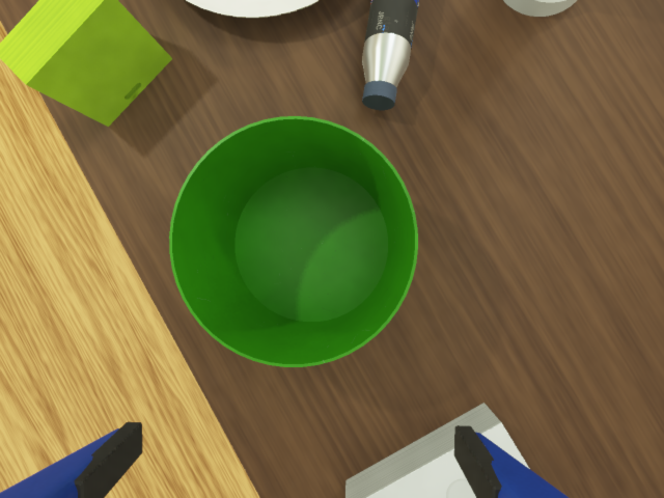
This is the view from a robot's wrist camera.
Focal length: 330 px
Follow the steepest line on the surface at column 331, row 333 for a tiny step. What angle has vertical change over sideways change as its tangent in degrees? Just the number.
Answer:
86
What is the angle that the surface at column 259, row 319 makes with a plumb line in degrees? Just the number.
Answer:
6
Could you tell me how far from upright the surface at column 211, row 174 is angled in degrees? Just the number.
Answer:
1
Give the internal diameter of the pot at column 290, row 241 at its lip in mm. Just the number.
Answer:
165
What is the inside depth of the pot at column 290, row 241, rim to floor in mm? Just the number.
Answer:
103
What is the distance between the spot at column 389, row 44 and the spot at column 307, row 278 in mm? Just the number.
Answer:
221
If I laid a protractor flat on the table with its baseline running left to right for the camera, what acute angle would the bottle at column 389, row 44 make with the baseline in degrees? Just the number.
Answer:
81
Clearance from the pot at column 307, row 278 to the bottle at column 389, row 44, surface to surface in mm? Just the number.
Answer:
60
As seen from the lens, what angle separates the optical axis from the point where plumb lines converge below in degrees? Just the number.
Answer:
4
